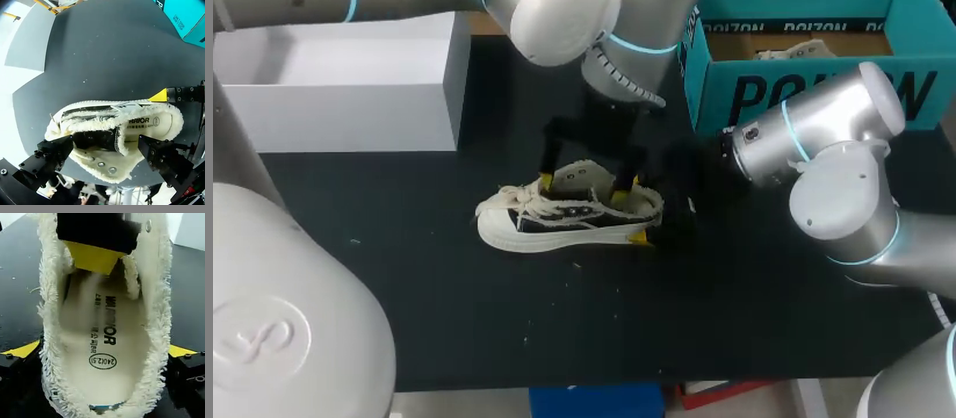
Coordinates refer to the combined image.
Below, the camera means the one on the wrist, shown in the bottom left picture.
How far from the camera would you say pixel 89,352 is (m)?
Around 0.102 m

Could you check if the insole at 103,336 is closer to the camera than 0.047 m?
No

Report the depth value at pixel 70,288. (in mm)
Around 133 mm

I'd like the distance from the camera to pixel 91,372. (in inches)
Around 3.7 in

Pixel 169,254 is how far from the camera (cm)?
Around 8.8 cm

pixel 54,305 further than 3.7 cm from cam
Yes

